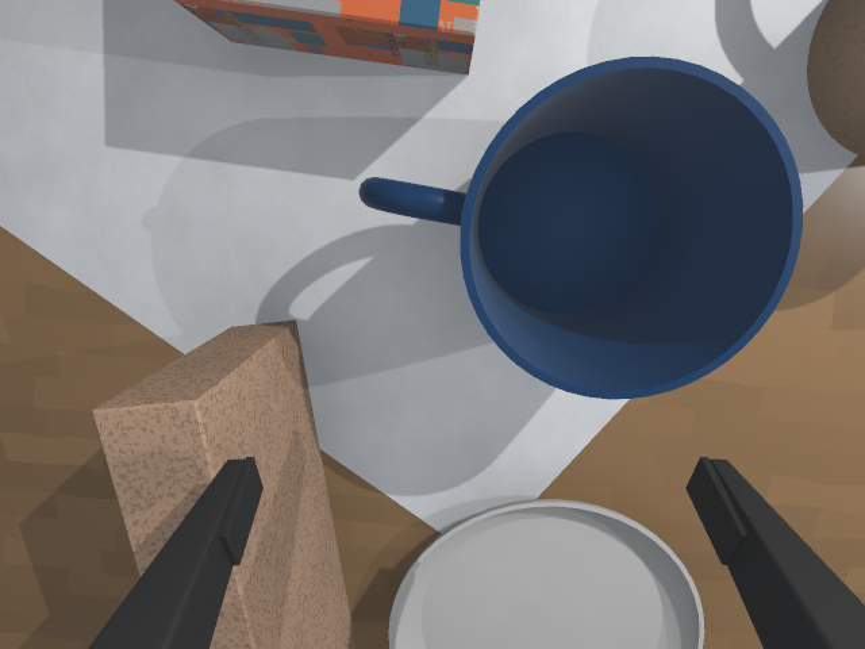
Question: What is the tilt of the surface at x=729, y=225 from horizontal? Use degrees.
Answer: 86

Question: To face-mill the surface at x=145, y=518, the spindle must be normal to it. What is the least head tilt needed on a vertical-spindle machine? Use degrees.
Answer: 0

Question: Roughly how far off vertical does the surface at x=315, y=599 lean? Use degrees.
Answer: 0

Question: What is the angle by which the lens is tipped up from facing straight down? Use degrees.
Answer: 14

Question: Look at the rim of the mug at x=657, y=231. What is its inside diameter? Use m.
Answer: 0.088

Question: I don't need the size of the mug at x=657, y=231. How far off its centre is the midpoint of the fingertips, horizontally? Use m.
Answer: 0.070

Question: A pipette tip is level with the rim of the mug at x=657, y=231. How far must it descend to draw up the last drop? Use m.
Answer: 0.076

